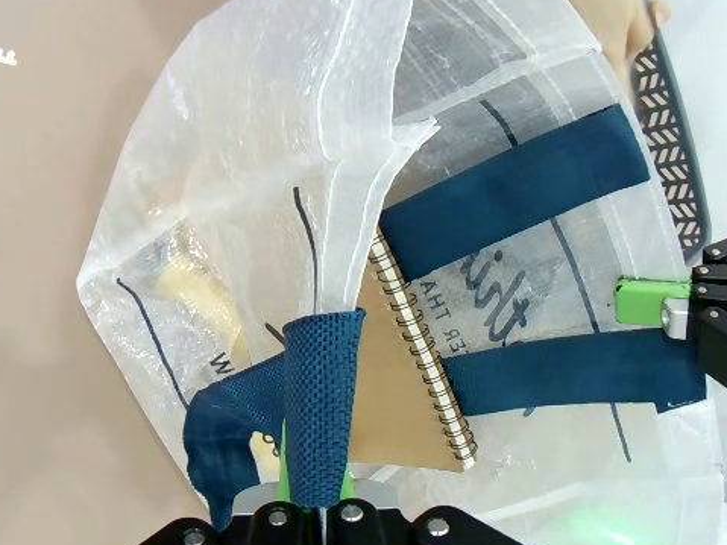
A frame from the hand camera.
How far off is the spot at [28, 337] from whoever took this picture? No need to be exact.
~0.28 m
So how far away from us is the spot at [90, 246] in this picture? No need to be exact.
~0.29 m
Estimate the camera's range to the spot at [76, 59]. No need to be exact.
~0.30 m
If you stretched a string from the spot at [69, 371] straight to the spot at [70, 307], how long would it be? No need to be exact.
~0.04 m
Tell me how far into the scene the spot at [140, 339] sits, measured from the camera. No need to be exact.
~0.30 m
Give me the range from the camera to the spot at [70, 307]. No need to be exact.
~0.30 m
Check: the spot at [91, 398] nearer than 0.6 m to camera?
Yes
